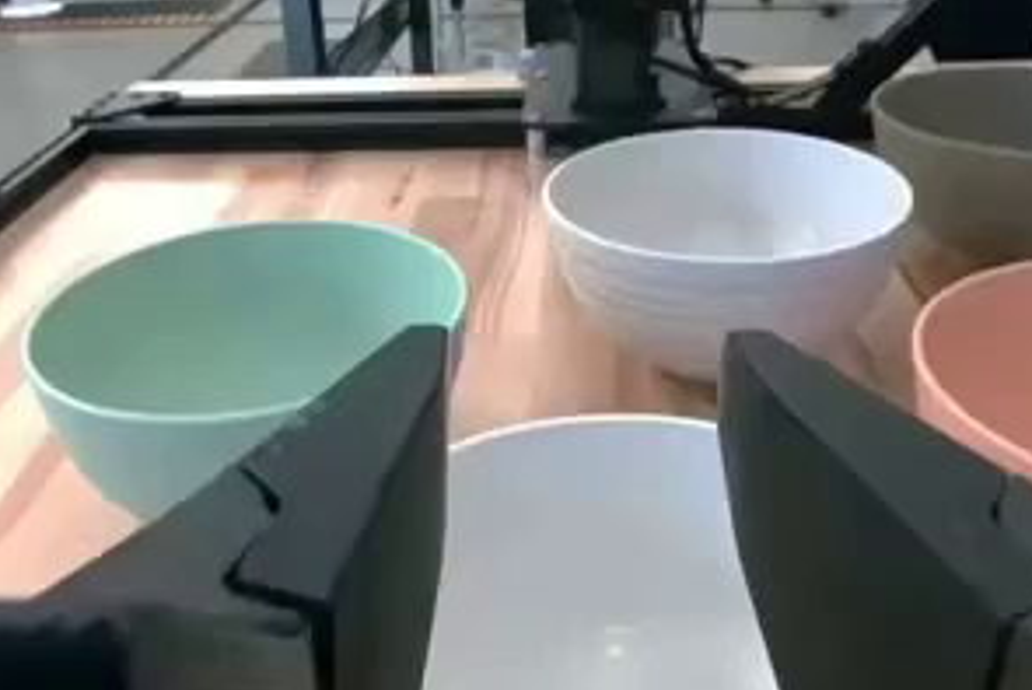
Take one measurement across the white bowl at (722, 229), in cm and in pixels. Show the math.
Physical span ≈ 14.2 cm
Opposite edges: (567, 283), (910, 197)
Apparent span = sqrt((910 - 567)^2 + (283 - 197)^2) = 354 px
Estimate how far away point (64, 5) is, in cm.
530.3
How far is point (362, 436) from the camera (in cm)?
8.0
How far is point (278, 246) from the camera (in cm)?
44.1
